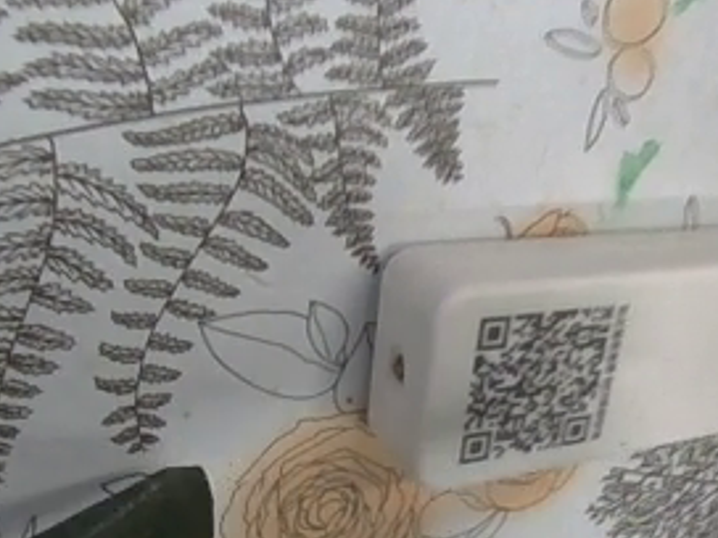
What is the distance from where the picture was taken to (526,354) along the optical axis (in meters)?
0.16

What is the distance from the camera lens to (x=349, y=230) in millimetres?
162

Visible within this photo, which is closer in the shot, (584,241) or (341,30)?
(341,30)

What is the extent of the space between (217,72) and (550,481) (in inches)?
4.13

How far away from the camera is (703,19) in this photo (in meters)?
0.18

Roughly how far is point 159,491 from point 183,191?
4.1cm

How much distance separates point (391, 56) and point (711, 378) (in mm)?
80

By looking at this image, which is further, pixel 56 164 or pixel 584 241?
pixel 584 241

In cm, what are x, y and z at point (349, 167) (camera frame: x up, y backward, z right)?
(1.5, -15.9, -0.1)

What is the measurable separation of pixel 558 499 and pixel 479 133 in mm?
81

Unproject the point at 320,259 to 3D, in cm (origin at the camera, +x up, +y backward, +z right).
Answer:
(0.1, -16.2, -0.5)

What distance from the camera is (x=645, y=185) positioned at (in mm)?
185

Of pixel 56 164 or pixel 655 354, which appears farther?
pixel 655 354

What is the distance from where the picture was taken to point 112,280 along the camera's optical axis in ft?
0.49

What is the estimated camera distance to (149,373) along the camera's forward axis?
0.16 m

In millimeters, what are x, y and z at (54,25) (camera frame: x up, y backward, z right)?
(29, -135, -36)

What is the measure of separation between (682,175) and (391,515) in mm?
82

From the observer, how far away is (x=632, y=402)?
0.17 metres

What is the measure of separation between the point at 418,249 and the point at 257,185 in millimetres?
28

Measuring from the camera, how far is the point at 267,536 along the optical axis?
0.578ft

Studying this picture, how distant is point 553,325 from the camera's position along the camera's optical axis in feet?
0.52
